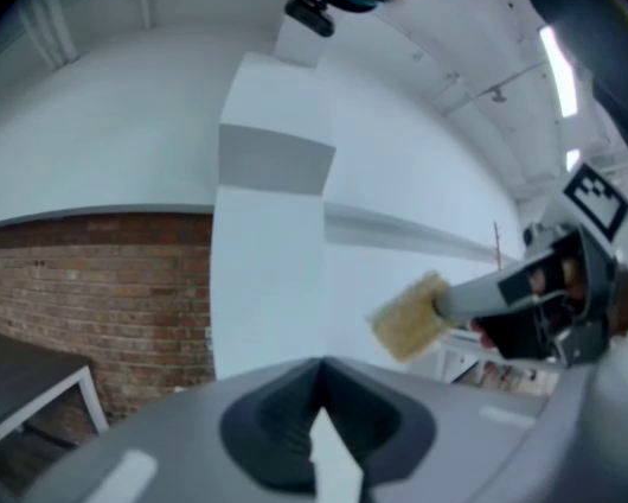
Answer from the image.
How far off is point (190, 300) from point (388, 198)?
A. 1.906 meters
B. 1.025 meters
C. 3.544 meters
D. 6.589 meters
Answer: B.
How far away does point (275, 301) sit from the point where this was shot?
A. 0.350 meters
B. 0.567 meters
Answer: B.
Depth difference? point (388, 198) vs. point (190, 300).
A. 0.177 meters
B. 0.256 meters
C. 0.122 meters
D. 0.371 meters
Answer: B.
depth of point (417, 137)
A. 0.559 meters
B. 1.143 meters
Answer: B.
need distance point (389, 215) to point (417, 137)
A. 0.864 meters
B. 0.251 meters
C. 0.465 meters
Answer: A.
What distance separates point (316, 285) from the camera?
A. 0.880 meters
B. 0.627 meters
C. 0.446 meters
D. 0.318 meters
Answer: B.
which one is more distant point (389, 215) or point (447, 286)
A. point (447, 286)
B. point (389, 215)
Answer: B.
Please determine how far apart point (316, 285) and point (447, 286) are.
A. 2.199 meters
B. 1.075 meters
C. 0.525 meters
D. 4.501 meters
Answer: C.
